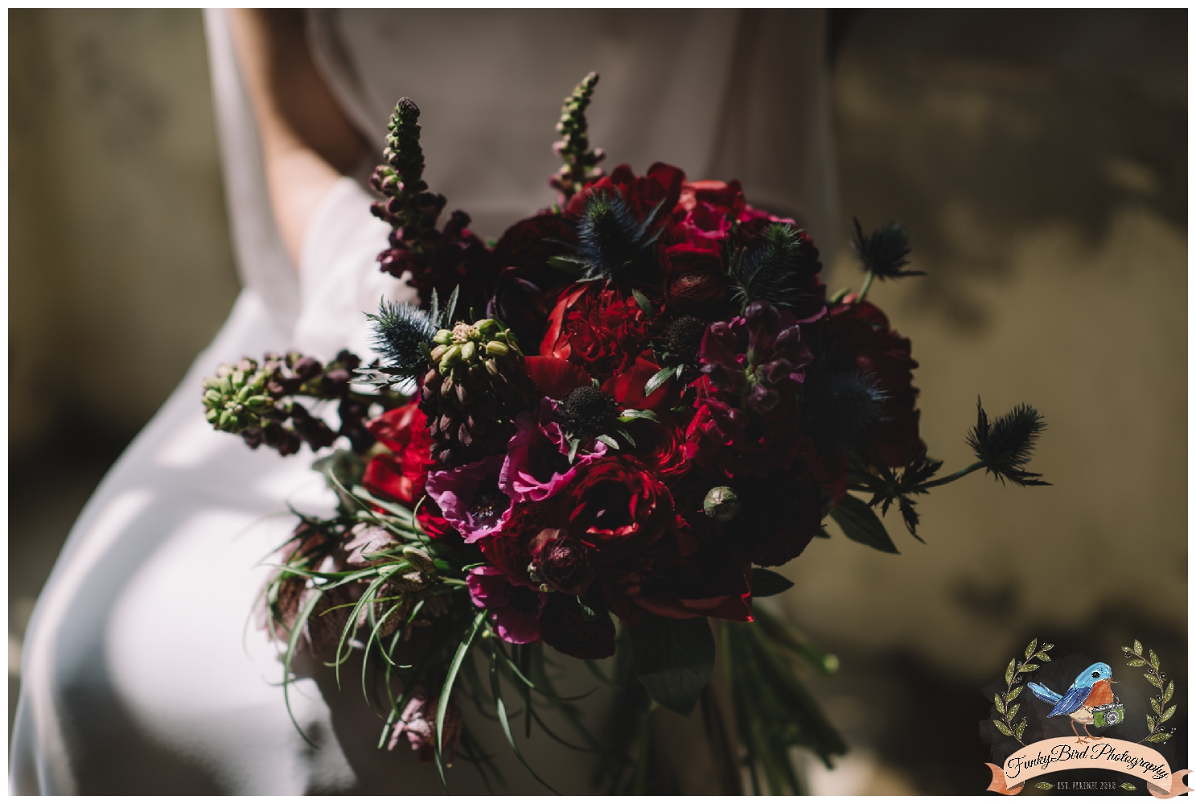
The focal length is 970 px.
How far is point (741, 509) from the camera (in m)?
0.428
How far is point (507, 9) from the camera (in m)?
0.713
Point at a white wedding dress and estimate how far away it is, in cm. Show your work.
Location: (226, 501)
Edges: (59, 789), (645, 11)
Apparent span = sqrt((645 - 59)^2 + (789 - 11)^2) = 974 px
Real span: about 68.9 cm
Distance = focal length * real span / apparent span = 970 * 68.9 / 974 = 68.6 cm
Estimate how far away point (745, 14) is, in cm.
73.5
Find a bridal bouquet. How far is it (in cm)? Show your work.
Location: (592, 457)
Edges: (281, 553), (1029, 410)
Apparent span = sqrt((1029 - 281)^2 + (553 - 410)^2) = 762 px
Real span: about 34.9 cm
Distance = focal length * real span / apparent span = 970 * 34.9 / 762 = 44.4 cm
